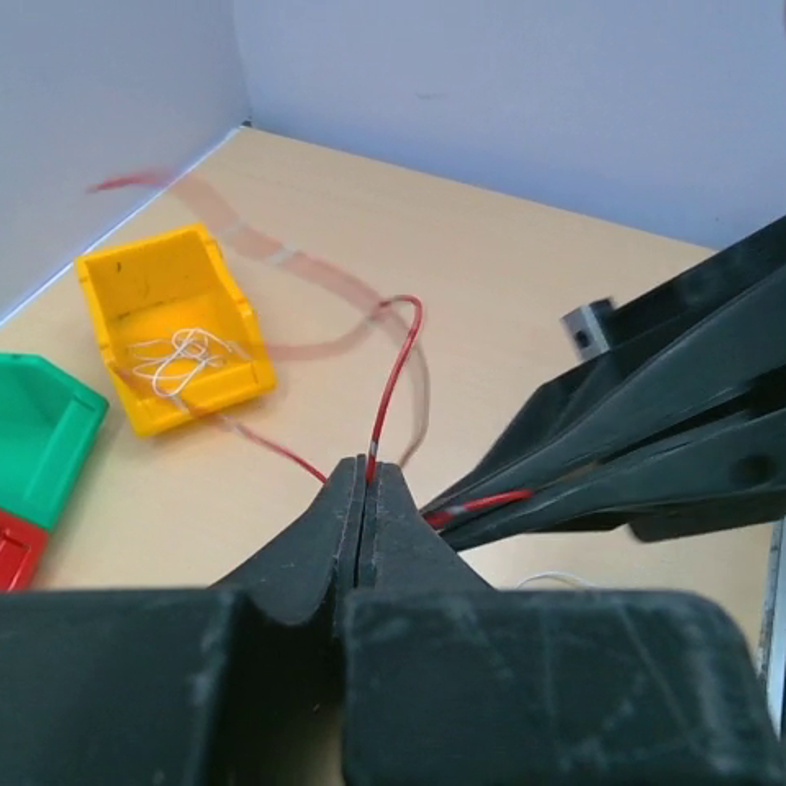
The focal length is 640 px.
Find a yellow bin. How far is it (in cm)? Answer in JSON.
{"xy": [156, 287], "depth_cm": 61.1}
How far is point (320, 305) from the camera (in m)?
0.640
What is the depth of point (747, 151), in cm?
65.0
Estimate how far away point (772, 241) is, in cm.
15.4
